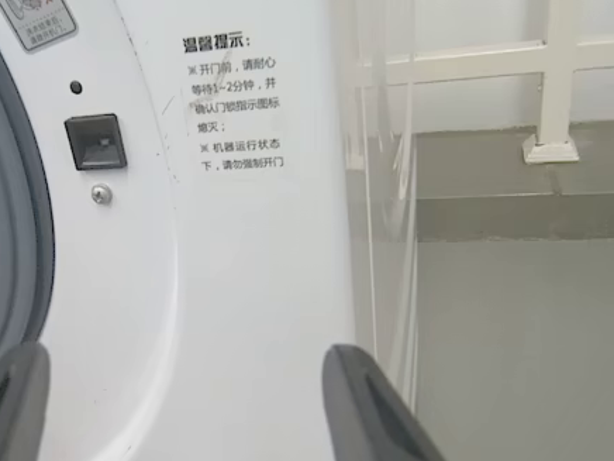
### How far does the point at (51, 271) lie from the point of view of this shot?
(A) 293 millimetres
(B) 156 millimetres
(A) 293 millimetres

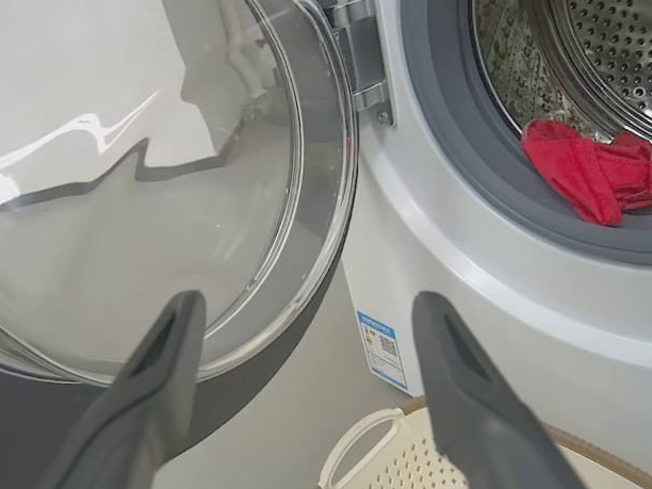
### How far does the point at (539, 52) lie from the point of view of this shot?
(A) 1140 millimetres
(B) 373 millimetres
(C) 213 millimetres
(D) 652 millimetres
(D) 652 millimetres

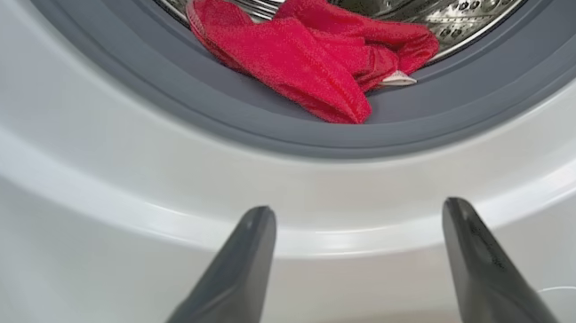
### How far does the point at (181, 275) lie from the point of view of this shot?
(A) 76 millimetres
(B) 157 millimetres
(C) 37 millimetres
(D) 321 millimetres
(D) 321 millimetres

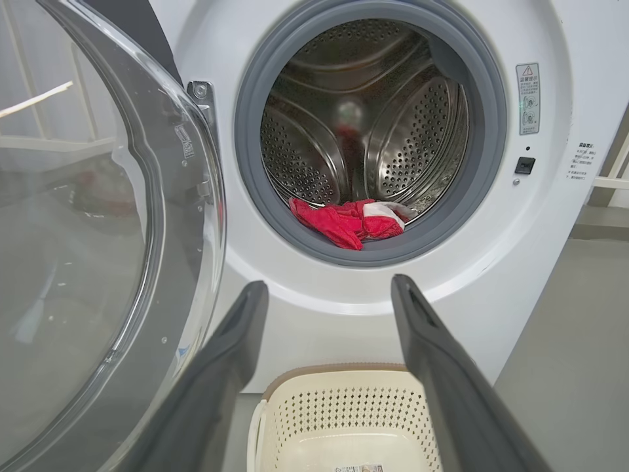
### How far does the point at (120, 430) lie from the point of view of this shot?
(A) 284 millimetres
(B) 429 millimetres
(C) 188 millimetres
(A) 284 millimetres

